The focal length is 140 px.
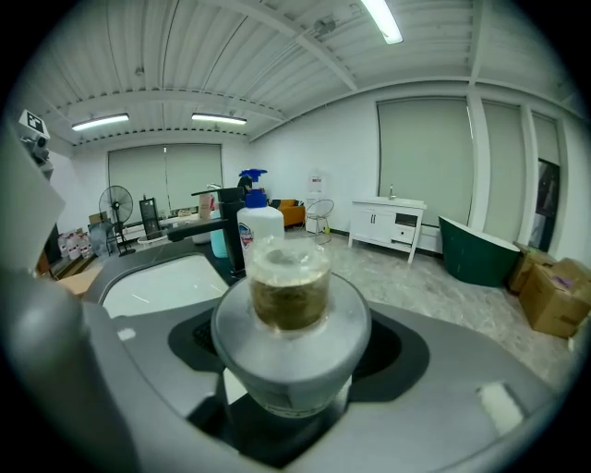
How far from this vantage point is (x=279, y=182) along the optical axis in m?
3.833

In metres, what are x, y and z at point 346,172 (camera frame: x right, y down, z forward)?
(0.976, -1.176, 2.499)

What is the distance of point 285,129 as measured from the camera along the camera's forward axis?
3.254 metres

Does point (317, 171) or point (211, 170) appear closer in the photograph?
point (317, 171)

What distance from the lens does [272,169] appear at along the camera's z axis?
3.921m

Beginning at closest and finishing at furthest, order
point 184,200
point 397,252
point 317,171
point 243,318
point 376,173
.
point 243,318 < point 397,252 < point 376,173 < point 317,171 < point 184,200

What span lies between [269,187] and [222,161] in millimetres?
1902

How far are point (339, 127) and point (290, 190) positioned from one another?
74.88 inches

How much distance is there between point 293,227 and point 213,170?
333.9cm

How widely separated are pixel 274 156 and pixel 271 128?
799mm

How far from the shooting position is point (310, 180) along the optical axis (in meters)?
2.817

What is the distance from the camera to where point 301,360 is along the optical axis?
0.046 m

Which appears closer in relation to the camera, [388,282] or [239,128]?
[388,282]

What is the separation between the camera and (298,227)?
338.1cm

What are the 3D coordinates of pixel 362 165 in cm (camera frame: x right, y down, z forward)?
(120.8, -122.8, 227.4)

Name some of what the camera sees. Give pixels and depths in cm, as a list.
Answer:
- small grey bottle (291, 323): 5.7 cm

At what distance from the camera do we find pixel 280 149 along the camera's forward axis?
353.6 centimetres

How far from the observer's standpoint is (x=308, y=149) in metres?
2.934
